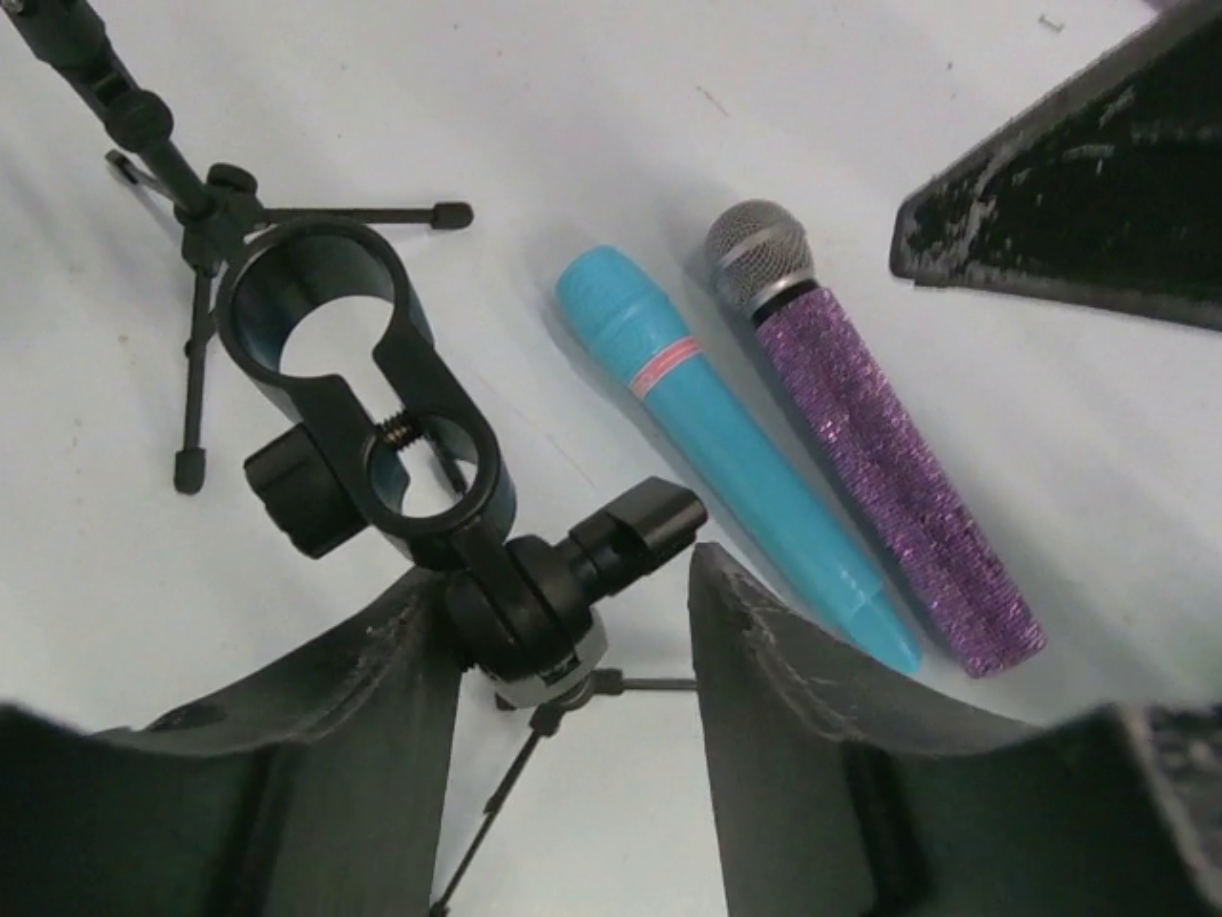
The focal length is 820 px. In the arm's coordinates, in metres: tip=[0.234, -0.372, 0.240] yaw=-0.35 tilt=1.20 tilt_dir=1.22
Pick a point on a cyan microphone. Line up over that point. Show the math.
Cyan microphone: at (625, 319)
Spot straight below the gripper: (579, 564)
Gap right in the picture ~ 0.019 m
Gap up in the picture ~ 0.151 m
Picture right, in the arm's axes = (cos(yaw), sin(yaw)) = (cos(-0.35), sin(-0.35)) = (0.939, -0.343)
Picture up, in the arm's axes = (-sin(yaw), cos(yaw)) = (0.343, 0.939)
Move = gap right * picture right + gap up * picture up = 0.019 * (0.939, -0.343) + 0.151 * (0.343, 0.939) = (0.070, 0.135) m
Target = tip + move = (0.234, -0.372) + (0.070, 0.135) = (0.304, -0.237) m
Distance to move = sqrt(0.070**2 + 0.135**2) = 0.152 m
Already lined up (within 0.02 m)? 0.152 >= 0.02, so no
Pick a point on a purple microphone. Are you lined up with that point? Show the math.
Purple microphone: at (894, 482)
Spot straight below the gripper: (579, 564)
Gap right in the picture ~ 0.135 m
Gap up in the picture ~ 0.075 m
Picture right, in the arm's axes = (cos(yaw), sin(yaw)) = (cos(-0.35), sin(-0.35)) = (0.939, -0.343)
Picture up, in the arm's axes = (-sin(yaw), cos(yaw)) = (0.343, 0.939)
Move = gap right * picture right + gap up * picture up = 0.135 * (0.939, -0.343) + 0.075 * (0.343, 0.939) = (0.152, 0.024) m
Target = tip + move = (0.234, -0.372) + (0.152, 0.024) = (0.386, -0.348) m
Distance to move = sqrt(0.152**2 + 0.024**2) = 0.154 m
Lined up (within 0.02 m)? 0.154 >= 0.02, so no
